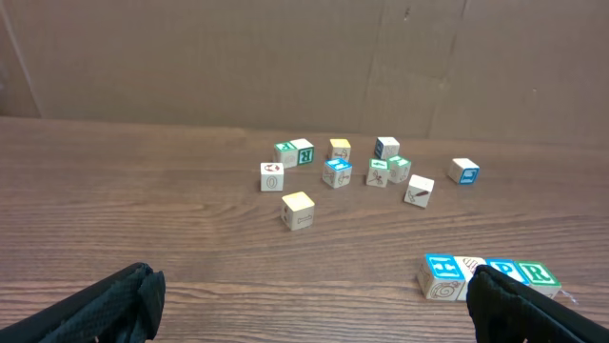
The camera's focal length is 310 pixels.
distance from fingertips to the green-faced cube at (377, 177) (centimeters):
38.0
the wooden cube at (299, 205) approach depth from the fingertips (centimeters):
23.4
gap fingertips the blue-faced cube at (441, 277) (centimeters):
23.3
